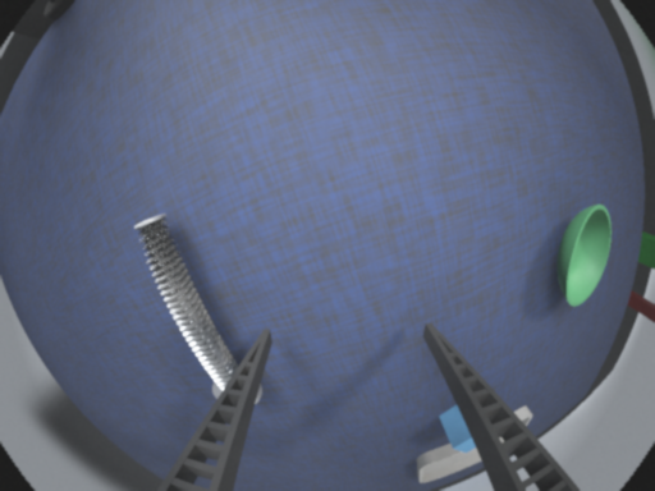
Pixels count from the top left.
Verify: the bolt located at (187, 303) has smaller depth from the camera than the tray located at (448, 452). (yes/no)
Yes.
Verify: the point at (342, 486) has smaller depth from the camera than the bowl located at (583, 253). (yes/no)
No.
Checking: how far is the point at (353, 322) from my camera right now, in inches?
5.2
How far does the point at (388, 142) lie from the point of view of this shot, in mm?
104
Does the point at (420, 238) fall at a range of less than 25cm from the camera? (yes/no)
Yes.
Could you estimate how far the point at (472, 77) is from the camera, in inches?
3.6
